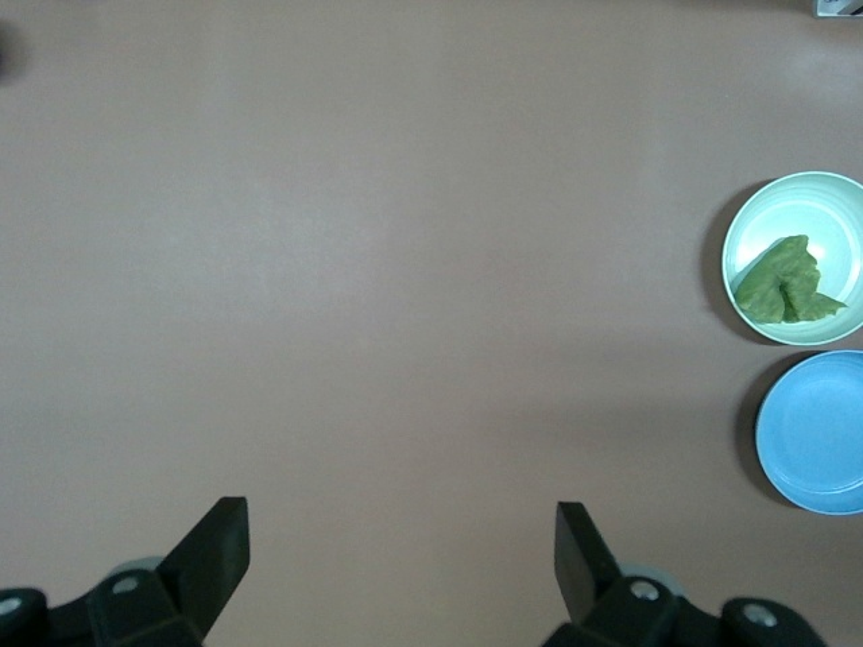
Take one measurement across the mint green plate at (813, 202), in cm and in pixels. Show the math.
Actual size ≈ 19.4 cm
Opposite edges: (792, 175), (792, 344)
Apparent size = 344 - 175 = 169 px
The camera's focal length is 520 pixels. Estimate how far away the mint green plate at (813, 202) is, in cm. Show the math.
Depth = focal length × actual size / apparent size = 520 × 19.4 / 169 = 59.7 cm
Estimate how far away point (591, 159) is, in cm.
61.4
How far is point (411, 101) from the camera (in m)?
0.611
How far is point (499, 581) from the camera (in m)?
0.649
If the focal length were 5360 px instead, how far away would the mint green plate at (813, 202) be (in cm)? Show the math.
Depth = focal length × actual size / apparent size = 5360 × 19.4 / 169 = 615.3 cm
